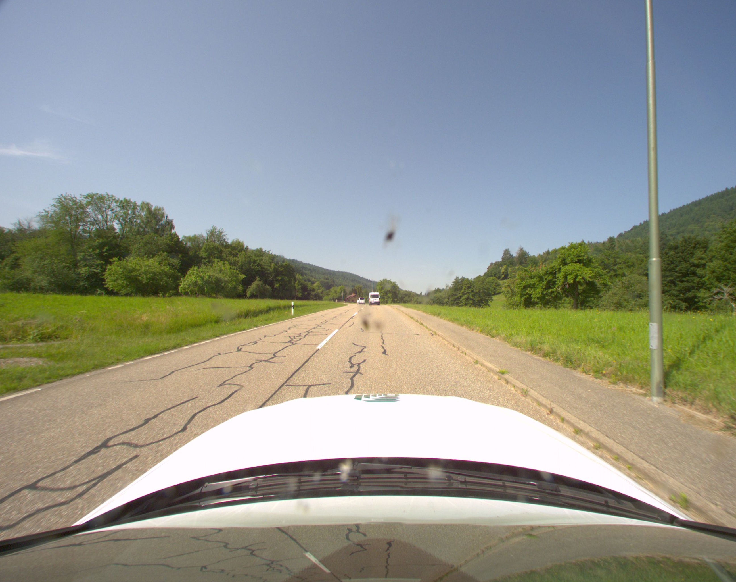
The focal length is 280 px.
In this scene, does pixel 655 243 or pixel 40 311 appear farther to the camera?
pixel 40 311

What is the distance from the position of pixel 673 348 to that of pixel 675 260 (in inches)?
2613

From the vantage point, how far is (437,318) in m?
15.0

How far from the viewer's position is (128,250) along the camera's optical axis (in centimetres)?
7022

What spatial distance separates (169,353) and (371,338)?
561 cm

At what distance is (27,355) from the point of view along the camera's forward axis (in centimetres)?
632

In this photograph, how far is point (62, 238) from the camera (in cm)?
5942

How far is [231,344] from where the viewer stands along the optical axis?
8.29m

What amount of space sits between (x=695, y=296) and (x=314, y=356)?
2941 inches

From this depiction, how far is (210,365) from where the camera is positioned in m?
5.88

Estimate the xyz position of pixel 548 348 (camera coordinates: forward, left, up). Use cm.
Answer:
(589, -375, -124)

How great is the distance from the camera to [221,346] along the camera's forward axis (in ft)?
26.4

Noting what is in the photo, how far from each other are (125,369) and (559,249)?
1266 inches

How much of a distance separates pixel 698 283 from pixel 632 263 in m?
12.1

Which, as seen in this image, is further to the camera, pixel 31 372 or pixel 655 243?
pixel 31 372

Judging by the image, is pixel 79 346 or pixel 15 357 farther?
pixel 79 346

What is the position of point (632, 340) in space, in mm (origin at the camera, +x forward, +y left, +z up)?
(5564, -5243, -1028)

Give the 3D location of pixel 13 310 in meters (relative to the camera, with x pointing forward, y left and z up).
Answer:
(10.16, 13.26, -0.77)

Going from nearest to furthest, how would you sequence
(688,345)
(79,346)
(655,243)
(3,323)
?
(655,243), (688,345), (79,346), (3,323)

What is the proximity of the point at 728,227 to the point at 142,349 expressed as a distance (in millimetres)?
74138

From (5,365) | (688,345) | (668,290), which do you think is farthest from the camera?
(668,290)

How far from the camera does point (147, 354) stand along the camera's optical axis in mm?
6867

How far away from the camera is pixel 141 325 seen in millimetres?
9634
